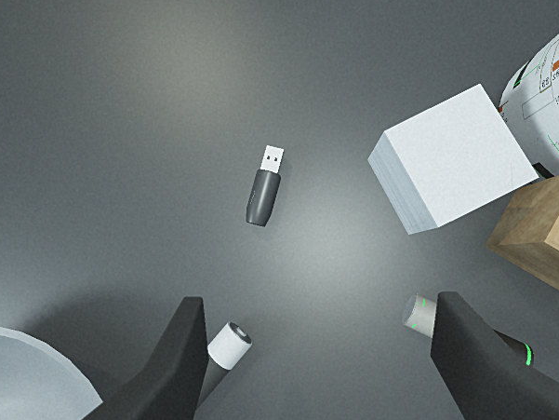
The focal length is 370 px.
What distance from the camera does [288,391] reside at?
0.165 metres

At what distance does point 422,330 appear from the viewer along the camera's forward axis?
5.99 inches

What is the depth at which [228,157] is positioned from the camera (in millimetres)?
181

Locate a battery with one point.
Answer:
(223, 357)

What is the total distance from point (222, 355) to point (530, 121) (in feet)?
0.514

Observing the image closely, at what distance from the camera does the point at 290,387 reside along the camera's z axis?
165mm

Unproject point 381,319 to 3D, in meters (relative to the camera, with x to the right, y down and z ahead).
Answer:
(0.046, 0.049, 0.165)

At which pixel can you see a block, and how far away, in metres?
(448, 161), 0.132 metres

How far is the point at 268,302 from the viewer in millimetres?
170

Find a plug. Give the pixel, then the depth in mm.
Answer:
(265, 187), 165 mm

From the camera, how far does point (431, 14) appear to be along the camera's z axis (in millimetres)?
182

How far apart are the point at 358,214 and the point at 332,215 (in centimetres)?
1.2

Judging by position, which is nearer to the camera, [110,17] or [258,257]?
[258,257]

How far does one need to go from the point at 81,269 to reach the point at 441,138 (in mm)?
171

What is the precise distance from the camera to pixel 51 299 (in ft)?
0.587

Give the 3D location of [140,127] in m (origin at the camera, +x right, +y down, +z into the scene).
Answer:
(-0.070, -0.042, 0.187)

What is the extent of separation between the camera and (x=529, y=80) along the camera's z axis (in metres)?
0.145

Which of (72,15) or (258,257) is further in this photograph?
(72,15)

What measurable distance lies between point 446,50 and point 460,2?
0.089ft
